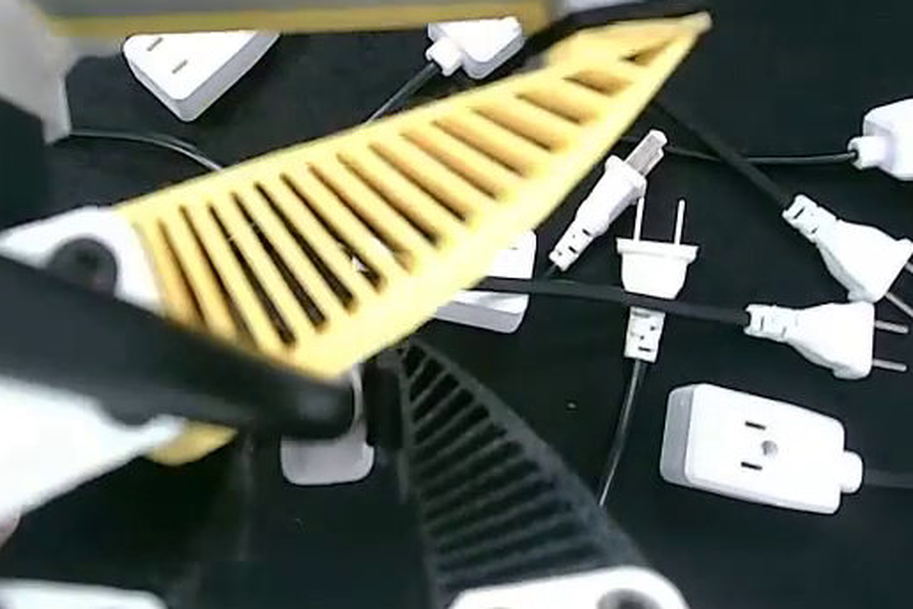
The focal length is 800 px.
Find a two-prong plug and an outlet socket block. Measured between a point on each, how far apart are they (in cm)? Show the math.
Two-prong plug: at (646, 252), depth ≈ 26.1 cm
Outlet socket block: at (752, 447), depth ≈ 23.9 cm
Offset in the image plane ≈ 6.2 cm
Depth offset = 26.1 - 23.9 = 2.2 cm
Distance = sqrt(offset in the image plane^2 + depth offset^2) = sqrt(6.2^2 + 2.2^2) = 6.6 cm
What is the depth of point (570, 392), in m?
0.261
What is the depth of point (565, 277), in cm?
27.0
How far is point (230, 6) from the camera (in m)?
0.078
